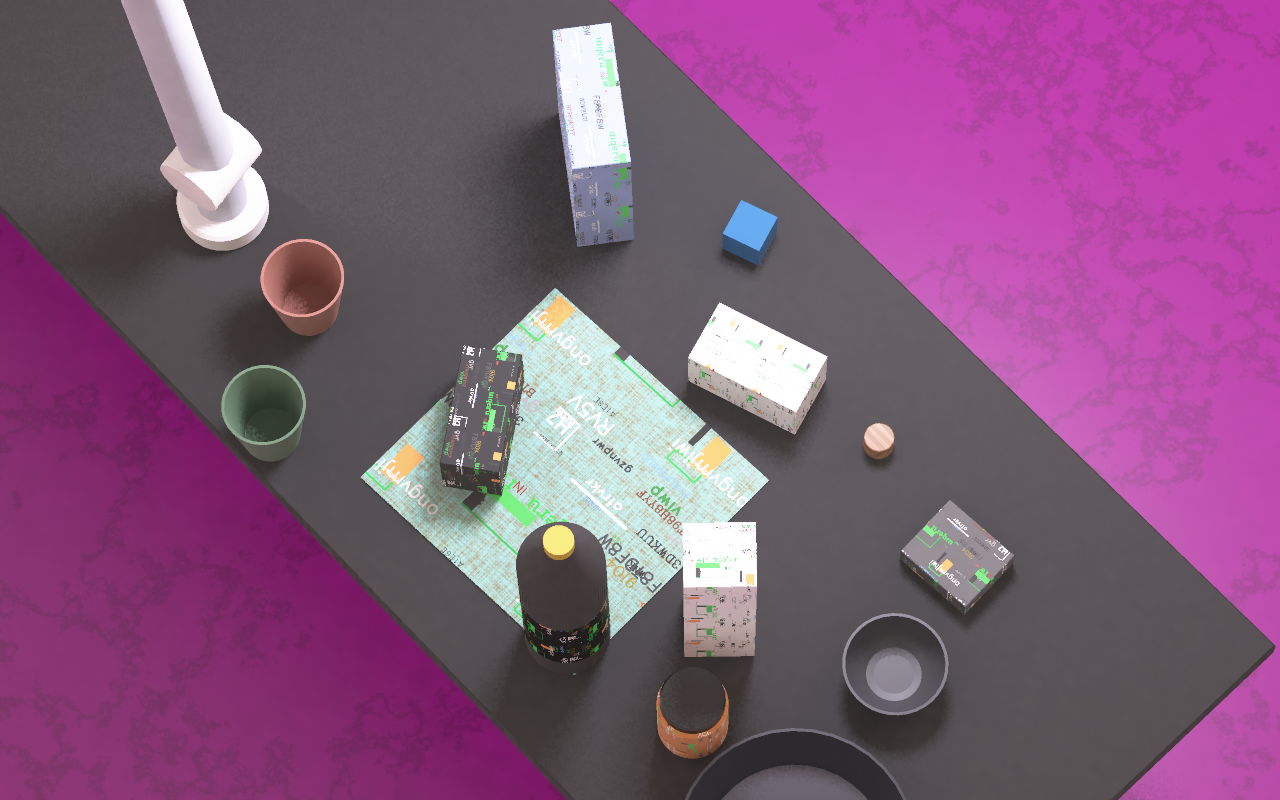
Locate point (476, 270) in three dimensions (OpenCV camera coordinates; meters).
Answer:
(-0.172, -0.136, 4.841)

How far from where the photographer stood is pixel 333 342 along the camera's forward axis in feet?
15.80

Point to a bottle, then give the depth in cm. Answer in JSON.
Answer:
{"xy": [564, 597], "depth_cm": 446.4}

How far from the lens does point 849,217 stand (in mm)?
5547

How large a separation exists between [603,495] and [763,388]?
0.20 meters

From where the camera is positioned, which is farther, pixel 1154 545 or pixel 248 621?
pixel 248 621

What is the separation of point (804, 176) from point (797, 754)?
3.652ft

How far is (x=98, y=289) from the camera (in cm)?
484.0

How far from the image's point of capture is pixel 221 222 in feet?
15.83

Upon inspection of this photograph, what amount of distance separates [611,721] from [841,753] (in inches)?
9.34

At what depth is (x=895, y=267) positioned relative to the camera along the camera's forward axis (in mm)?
5525

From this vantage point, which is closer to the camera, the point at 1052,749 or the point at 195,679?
the point at 1052,749

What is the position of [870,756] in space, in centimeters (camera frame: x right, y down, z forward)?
(23.1, 35.7, 461.5)

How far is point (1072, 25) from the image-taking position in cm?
562.6

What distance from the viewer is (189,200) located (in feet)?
15.86

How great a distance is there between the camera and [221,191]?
4711 mm

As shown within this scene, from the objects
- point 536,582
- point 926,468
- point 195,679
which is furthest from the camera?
point 195,679

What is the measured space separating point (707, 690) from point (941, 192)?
1153 mm
